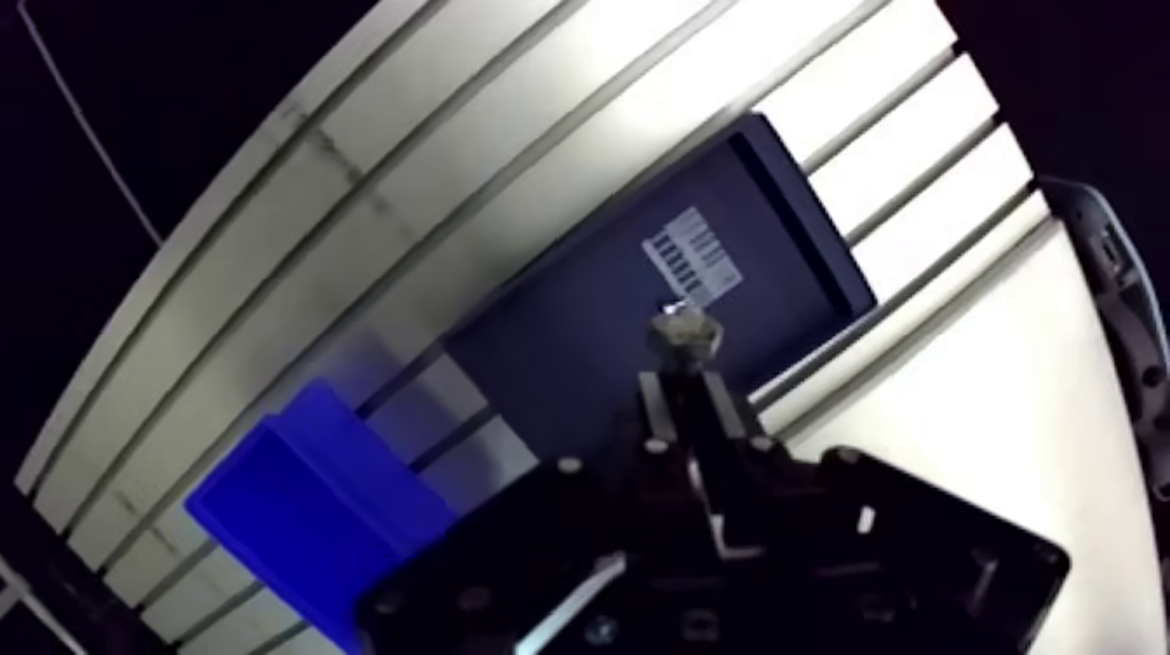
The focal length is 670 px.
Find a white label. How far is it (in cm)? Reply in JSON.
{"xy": [685, 251], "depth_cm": 35.9}
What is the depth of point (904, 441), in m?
0.382
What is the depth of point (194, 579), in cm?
47.6
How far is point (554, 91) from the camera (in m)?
0.341
